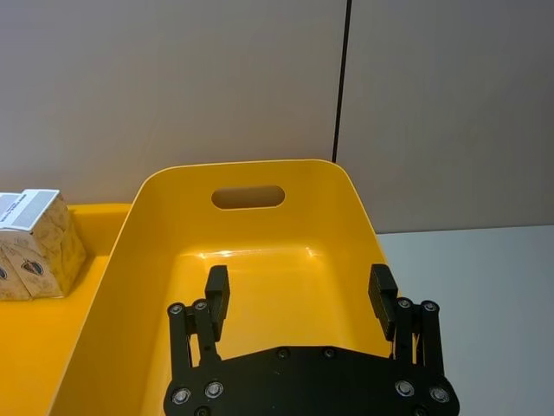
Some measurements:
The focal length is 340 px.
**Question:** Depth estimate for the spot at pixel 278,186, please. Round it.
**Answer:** 38cm

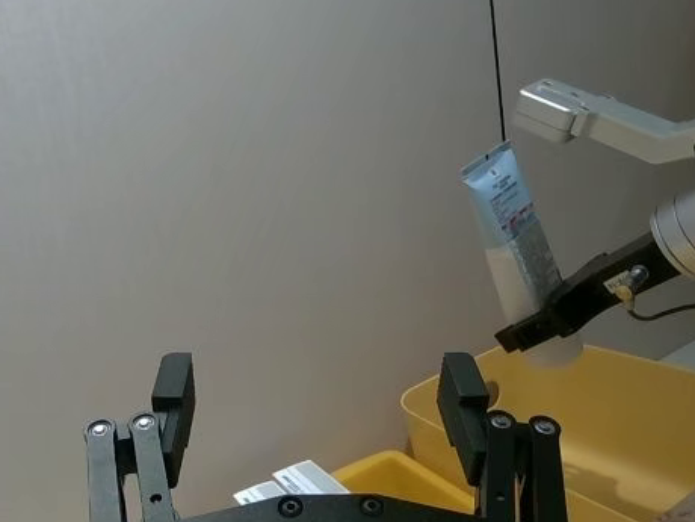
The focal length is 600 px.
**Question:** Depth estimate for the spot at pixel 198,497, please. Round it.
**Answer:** 46cm

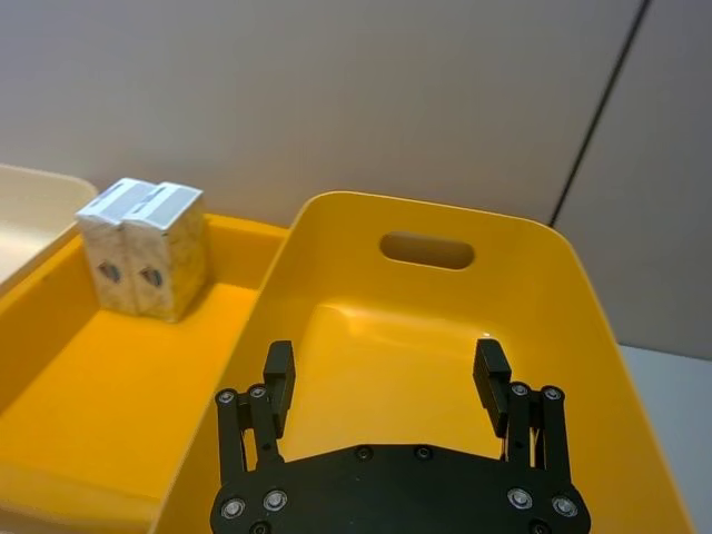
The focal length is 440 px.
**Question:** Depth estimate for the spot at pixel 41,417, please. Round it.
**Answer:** 30cm

